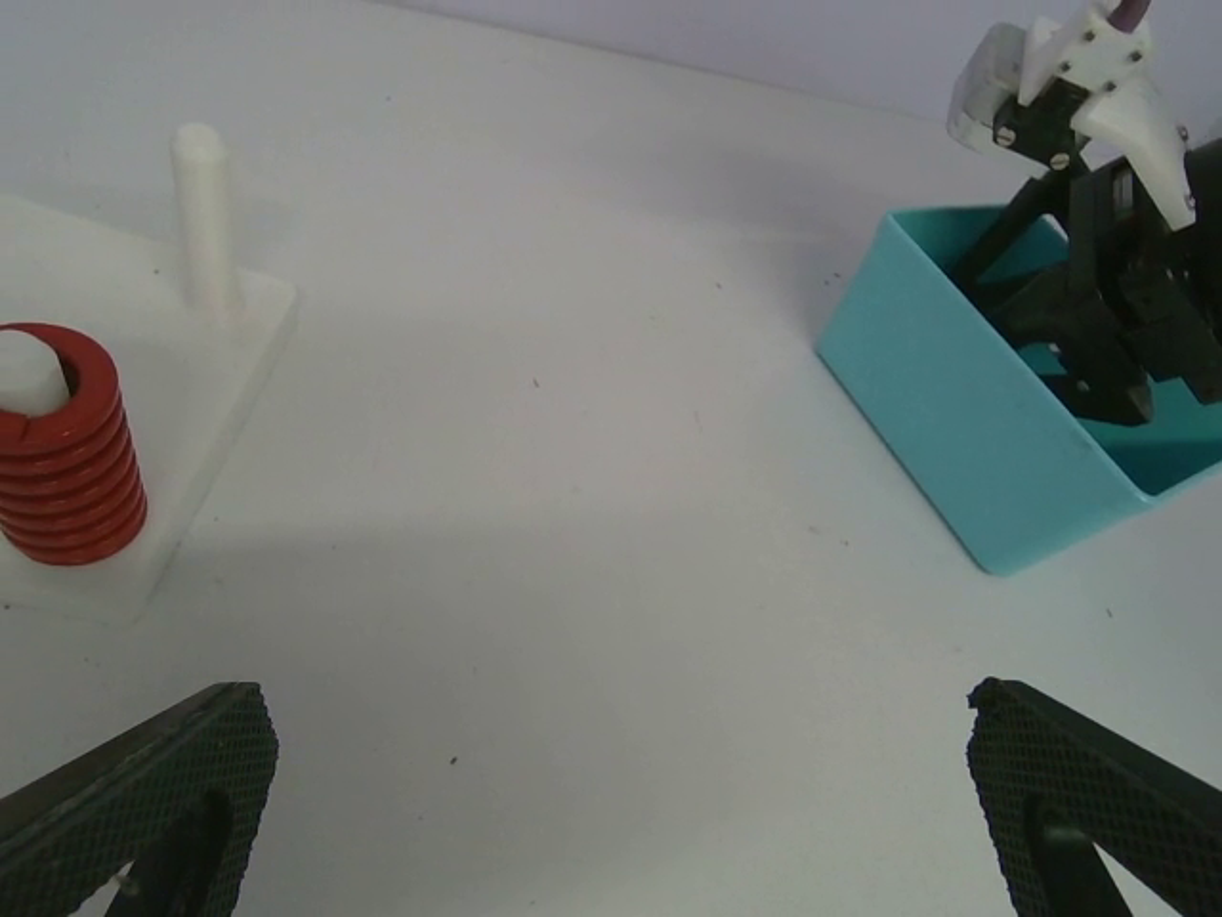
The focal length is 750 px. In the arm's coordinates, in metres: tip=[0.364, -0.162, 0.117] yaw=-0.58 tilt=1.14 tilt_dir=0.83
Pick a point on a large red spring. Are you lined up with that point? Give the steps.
Large red spring: at (73, 505)
Where the gripper would land if lowered vertically: (466, 882)
Gap right in the picture ≈ -0.098 m
Gap up in the picture ≈ 0.060 m
Picture right, in the arm's axes = (cos(yaw), sin(yaw)) = (cos(-0.58), sin(-0.58)) = (0.836, -0.548)
Picture up, in the arm's axes = (-sin(yaw), cos(yaw)) = (0.548, 0.836)
Move = gap right * picture right + gap up * picture up = -0.098 * (0.836, -0.548) + 0.060 * (0.548, 0.836) = (-0.049, 0.104) m
Target = tip + move = (0.364, -0.162) + (-0.049, 0.104) = (0.315, -0.058) m
Length of the move = sqrt((-0.049)^2 + 0.104^2) = 0.115 m
Lined up (within 0.02 m)? 0.115 >= 0.02, so no
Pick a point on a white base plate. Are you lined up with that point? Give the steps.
White base plate: at (83, 276)
Where the gripper would land if lowered vertically: (466, 882)
Gap right in the picture ≈ -0.136 m
Gap up in the picture ≈ 0.153 m
Picture right, in the arm's axes = (cos(yaw), sin(yaw)) = (cos(-0.58), sin(-0.58)) = (0.836, -0.548)
Picture up, in the arm's axes = (-sin(yaw), cos(yaw)) = (0.548, 0.836)
Move = gap right * picture right + gap up * picture up = -0.136 * (0.836, -0.548) + 0.153 * (0.548, 0.836) = (-0.030, 0.202) m
Target = tip + move = (0.364, -0.162) + (-0.030, 0.202) = (0.334, 0.040) m
Length of the move = sqrt((-0.030)^2 + 0.202^2) = 0.204 m
Lined up (within 0.02 m)? 0.204 >= 0.02, so no
